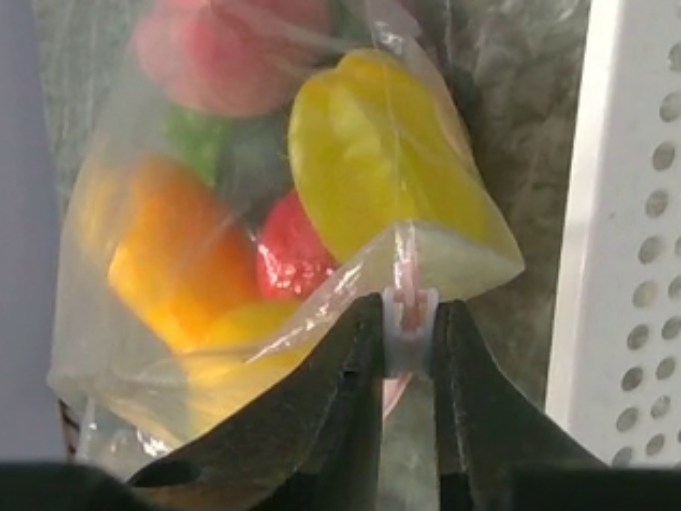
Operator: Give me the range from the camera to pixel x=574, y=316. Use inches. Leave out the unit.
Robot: 7.6
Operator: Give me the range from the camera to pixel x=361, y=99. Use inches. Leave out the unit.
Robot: 11.0
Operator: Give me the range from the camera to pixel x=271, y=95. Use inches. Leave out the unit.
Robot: 12.6
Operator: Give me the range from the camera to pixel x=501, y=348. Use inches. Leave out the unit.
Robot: 13.5
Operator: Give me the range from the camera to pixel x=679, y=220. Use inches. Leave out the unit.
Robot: 7.8
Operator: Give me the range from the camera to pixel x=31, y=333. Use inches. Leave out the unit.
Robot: 31.4
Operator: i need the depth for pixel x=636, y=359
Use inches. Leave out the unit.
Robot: 8.1
